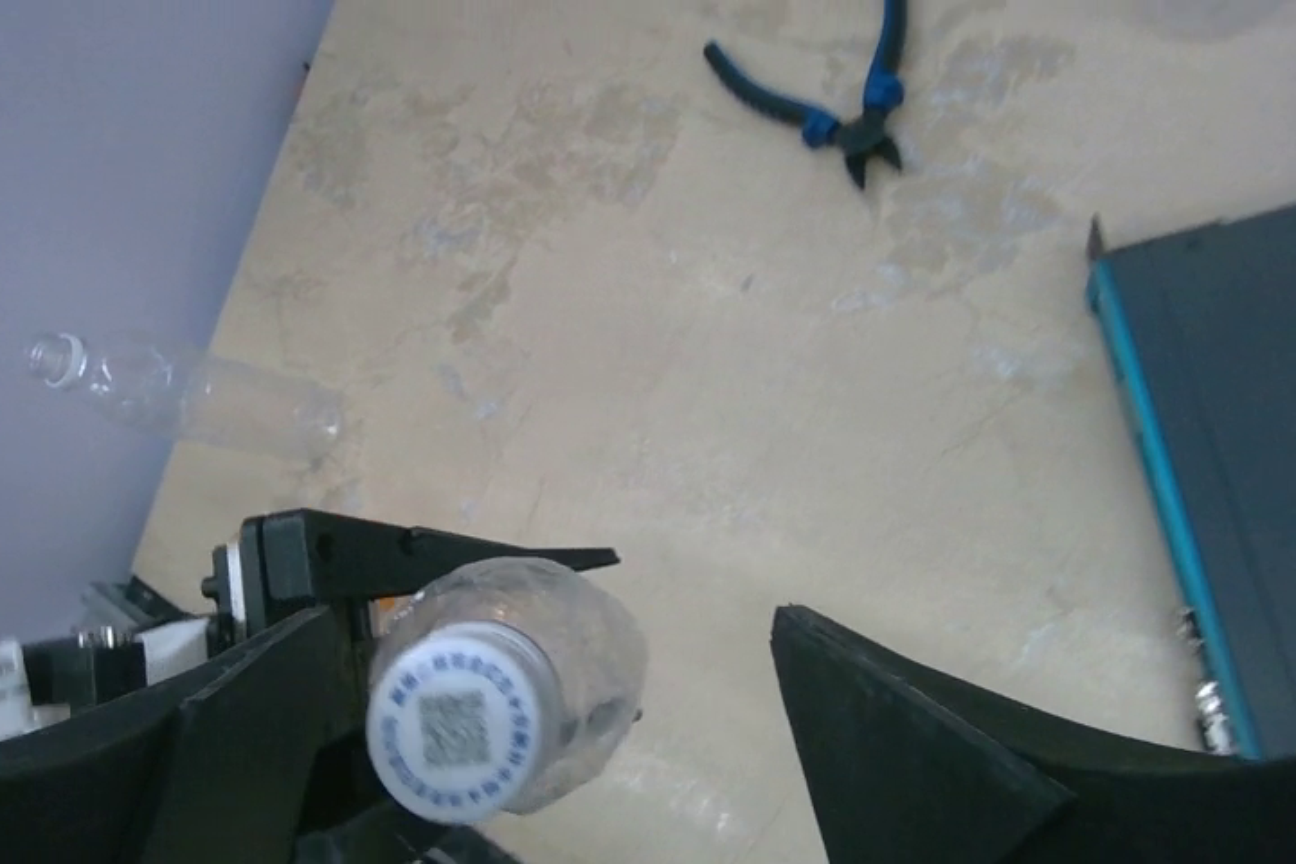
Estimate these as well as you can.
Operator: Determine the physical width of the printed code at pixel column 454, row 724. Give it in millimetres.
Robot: It's about 11 millimetres across.
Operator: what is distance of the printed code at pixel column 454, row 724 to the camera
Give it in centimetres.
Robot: It's roughly 12.3 centimetres from the lens.
